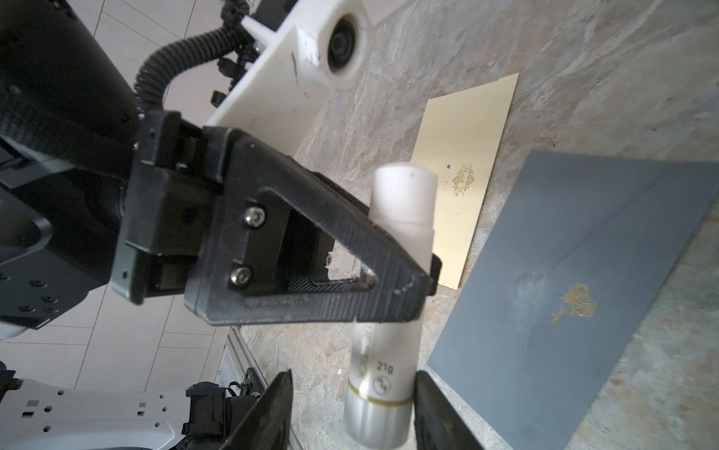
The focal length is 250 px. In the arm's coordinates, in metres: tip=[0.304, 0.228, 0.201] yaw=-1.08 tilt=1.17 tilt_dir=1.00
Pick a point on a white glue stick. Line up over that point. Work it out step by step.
White glue stick: at (379, 389)
Going straight down, the gripper lands at: (516, 381)
Error right in the picture ≈ 0.018 m (measured parallel to the ground, though from here the point appears left of the landing spot)
Error up in the picture ≈ 0.000 m
Picture right, in the arm's axes = (cos(yaw), sin(yaw)) = (cos(-1.08), sin(-1.08)) = (0.471, -0.882)
Picture up, in the arm's axes = (-sin(yaw), cos(yaw)) = (0.882, 0.471)
Move = error right × picture right + error up × picture up = 0.018 × (0.471, -0.882) + 0.000 × (0.882, 0.471) = (0.008, -0.016) m
Goal = tip + move = (0.304, 0.228) + (0.008, -0.016) = (0.312, 0.212) m
Distance to move = √(0.008² + (-0.016)²) = 0.018 m
Lined up to begin with (within 0.02 m)? 0.018 < 0.02, so yes
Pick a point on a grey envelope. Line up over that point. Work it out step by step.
Grey envelope: at (564, 311)
Going straight down, the gripper lands at: (516, 381)
Error right in the picture ≈ 0.046 m
Error up in the picture ≈ 0.043 m
Picture right, in the arm's axes = (cos(yaw), sin(yaw)) = (cos(-1.08), sin(-1.08)) = (0.471, -0.882)
Picture up, in the arm's axes = (-sin(yaw), cos(yaw)) = (0.882, 0.471)
Move = error right × picture right + error up × picture up = 0.046 × (0.471, -0.882) + 0.043 × (0.882, 0.471) = (0.060, -0.020) m
Goal = tip + move = (0.304, 0.228) + (0.060, -0.020) = (0.364, 0.208) m
Distance to move = √(0.060² + (-0.020)²) = 0.063 m
Lined up to begin with (within 0.02 m)? 0.063 ≥ 0.02, so no
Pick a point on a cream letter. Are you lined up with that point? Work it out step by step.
Cream letter: at (463, 156)
Going straight down, the gripper lands at: (516, 381)
Error right in the picture ≈ 0.008 m (measured parallel to the ground, though from here the point appears left of the landing spot)
Error up in the picture ≈ 0.214 m
Picture right, in the arm's axes = (cos(yaw), sin(yaw)) = (cos(-1.08), sin(-1.08)) = (0.471, -0.882)
Picture up, in the arm's axes = (-sin(yaw), cos(yaw)) = (0.882, 0.471)
Move = error right × picture right + error up × picture up = 0.008 × (0.471, -0.882) + 0.214 × (0.882, 0.471) = (0.193, 0.094) m
Goal = tip + move = (0.304, 0.228) + (0.193, 0.094) = (0.497, 0.322) m
Distance to move = √(0.193² + 0.094²) = 0.215 m
Lined up (within 0.02 m)? 0.215 ≥ 0.02, so no
